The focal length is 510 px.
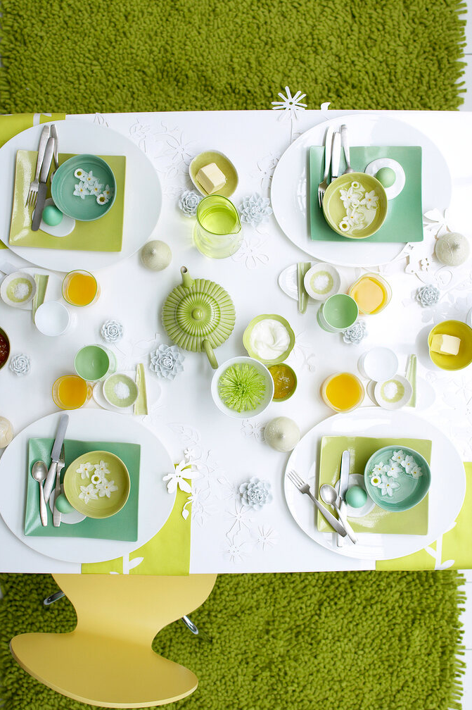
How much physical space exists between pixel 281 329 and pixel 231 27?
125 cm

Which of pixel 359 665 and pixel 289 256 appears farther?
pixel 359 665

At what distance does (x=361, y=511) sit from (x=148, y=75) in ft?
4.97

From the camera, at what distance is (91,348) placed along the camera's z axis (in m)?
1.00

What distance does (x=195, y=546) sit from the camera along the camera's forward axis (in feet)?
3.25

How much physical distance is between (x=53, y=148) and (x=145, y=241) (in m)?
0.27

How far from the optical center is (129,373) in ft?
3.33

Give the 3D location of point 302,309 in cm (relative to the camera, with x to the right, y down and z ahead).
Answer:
(13, -9, 102)

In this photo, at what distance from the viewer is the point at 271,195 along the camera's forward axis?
102 cm

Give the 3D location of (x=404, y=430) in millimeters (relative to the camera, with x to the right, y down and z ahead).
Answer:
(331, 149, 1006)

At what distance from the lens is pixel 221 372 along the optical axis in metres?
0.95

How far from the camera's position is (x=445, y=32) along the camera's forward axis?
1.70 m

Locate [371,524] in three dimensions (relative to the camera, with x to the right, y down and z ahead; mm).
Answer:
(261, 327, 987)

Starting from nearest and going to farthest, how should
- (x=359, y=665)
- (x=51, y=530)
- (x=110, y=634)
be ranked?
1. (x=51, y=530)
2. (x=110, y=634)
3. (x=359, y=665)

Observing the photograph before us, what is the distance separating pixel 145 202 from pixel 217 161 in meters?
0.17

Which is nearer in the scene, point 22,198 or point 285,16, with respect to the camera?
point 22,198

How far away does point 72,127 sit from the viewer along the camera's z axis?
3.40ft

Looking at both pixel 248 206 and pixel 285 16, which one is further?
pixel 285 16

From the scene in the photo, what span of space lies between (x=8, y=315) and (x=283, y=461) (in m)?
0.63

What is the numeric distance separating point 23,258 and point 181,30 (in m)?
1.13

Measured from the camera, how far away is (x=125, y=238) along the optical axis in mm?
1022

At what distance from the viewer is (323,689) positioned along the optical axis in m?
1.57

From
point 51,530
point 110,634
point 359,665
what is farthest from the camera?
point 359,665
